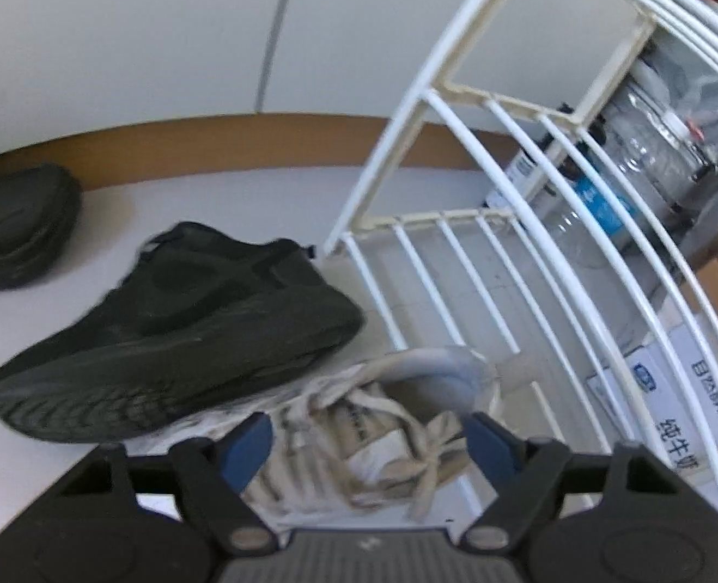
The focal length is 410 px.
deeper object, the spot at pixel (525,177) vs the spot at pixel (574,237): The spot at pixel (574,237).
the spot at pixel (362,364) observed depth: 239 millimetres.
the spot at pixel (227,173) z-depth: 454 millimetres.
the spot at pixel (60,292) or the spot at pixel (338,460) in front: The spot at pixel (338,460).
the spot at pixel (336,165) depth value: 519 millimetres.
